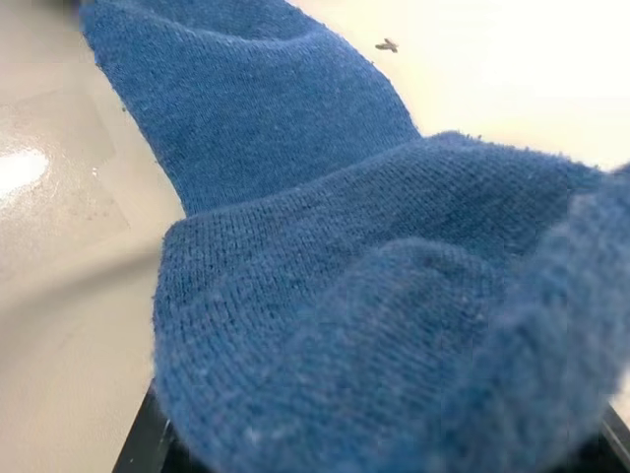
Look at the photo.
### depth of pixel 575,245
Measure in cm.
About 7.0 cm.

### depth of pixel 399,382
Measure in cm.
About 6.1 cm.

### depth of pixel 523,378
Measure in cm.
About 6.1 cm.

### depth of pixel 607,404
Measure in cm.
About 6.3 cm.

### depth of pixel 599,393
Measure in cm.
About 6.2 cm.

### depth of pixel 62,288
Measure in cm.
About 9.9 cm.

